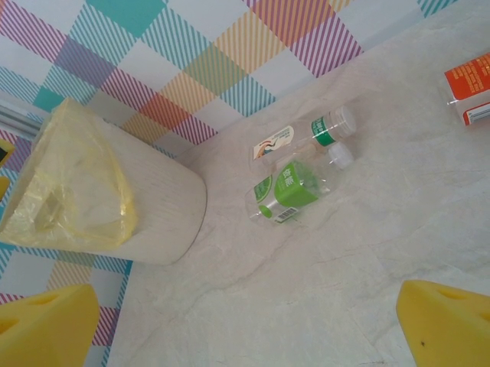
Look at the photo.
<question>Across and up/down, how far is the orange-labelled bottle at (468, 87) from where the TCP is pointing? Give it in cm.</question>
<answer>20.5 centimeters right and 3.2 centimeters up, roughly.</answer>
<question>Report the distance the orange-labelled bottle at (468, 87) lies ahead of the fingertips along the gripper's heading. Give it in cm.</question>
<answer>Around 21.6 centimeters to go.</answer>
<question>side-to-side offset of the bin at (85, 195) from fingertips
Give it in cm.</question>
<answer>23.4 centimeters left.</answer>
